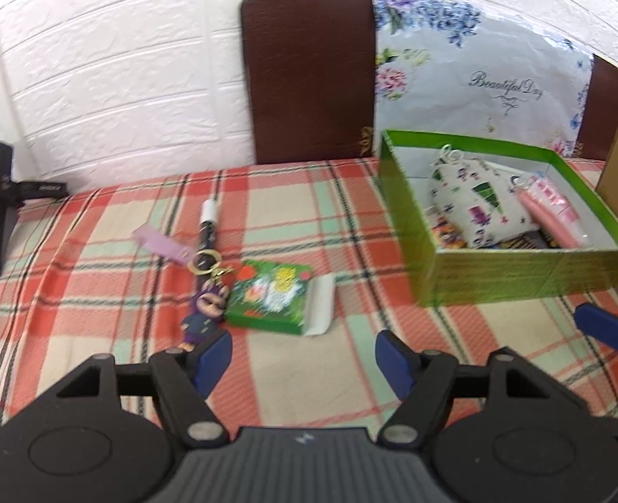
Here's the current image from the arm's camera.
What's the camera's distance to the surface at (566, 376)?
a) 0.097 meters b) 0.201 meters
b
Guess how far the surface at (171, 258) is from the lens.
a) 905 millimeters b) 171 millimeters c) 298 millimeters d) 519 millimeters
c
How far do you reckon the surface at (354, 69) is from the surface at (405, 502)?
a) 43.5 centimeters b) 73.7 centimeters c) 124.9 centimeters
a
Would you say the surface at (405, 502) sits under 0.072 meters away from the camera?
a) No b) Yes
b
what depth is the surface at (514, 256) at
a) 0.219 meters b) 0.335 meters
a
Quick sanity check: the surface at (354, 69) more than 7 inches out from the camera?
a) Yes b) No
a
